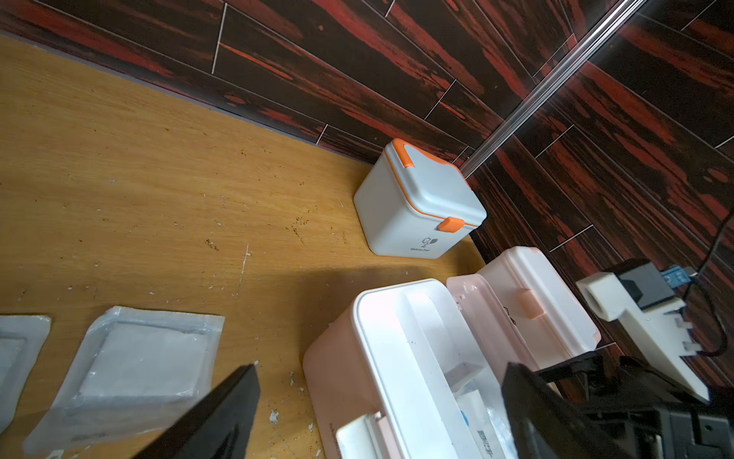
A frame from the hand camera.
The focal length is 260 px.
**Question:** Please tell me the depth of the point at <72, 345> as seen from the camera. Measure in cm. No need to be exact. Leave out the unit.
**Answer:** 21

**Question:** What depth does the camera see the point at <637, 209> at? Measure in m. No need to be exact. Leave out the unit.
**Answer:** 0.56

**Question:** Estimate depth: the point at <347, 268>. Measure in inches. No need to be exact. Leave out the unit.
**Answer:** 17

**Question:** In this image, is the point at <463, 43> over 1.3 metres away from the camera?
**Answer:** No

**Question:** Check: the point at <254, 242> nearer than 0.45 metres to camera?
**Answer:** Yes

